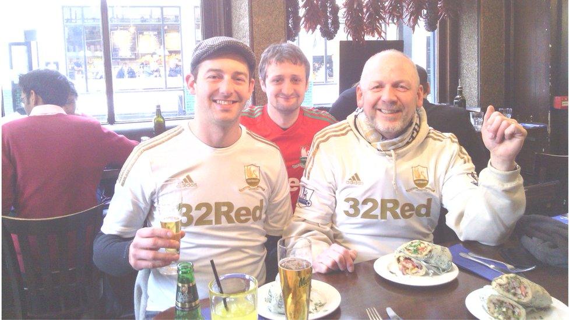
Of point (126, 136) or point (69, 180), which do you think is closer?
point (69, 180)

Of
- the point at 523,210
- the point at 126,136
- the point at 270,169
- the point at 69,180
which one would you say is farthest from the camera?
the point at 126,136

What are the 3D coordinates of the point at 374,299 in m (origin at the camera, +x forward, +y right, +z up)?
(1.24, 0.23, -0.36)

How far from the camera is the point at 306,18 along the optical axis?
427 centimetres

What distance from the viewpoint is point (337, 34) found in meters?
4.82

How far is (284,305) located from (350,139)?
1.05 m

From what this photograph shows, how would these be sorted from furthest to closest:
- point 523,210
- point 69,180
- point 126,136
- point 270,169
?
point 126,136 → point 69,180 → point 270,169 → point 523,210

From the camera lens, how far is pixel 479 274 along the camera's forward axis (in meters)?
1.38

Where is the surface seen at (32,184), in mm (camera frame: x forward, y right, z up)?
(2477, -1294, -126)

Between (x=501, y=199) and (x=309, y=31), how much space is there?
313 cm

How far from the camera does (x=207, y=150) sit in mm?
1780

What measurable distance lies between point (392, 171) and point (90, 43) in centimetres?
324

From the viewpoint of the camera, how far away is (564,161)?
2.72 m

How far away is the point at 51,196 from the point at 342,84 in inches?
109

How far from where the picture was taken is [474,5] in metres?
5.07

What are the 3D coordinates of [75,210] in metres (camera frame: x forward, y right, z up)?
(2.60, -1.13, -0.27)

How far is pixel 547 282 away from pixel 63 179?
7.34ft

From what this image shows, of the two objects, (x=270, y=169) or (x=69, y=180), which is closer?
(x=270, y=169)

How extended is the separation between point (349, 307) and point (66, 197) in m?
1.90

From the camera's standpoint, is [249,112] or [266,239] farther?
[249,112]

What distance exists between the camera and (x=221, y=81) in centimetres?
179

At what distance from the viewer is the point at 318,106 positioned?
4.95 m

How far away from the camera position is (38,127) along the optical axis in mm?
2480
